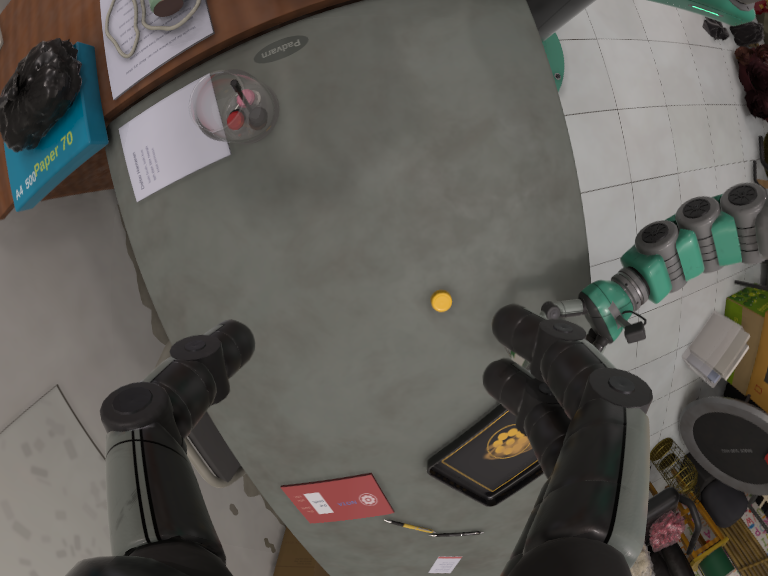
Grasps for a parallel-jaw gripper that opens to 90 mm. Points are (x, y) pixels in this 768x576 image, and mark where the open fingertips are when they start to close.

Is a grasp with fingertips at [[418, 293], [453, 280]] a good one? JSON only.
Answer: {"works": false, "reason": "slips"}

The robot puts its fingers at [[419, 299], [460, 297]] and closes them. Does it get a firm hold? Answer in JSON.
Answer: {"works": true}

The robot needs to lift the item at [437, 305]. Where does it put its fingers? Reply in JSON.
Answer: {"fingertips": [[423, 305], [457, 292]]}

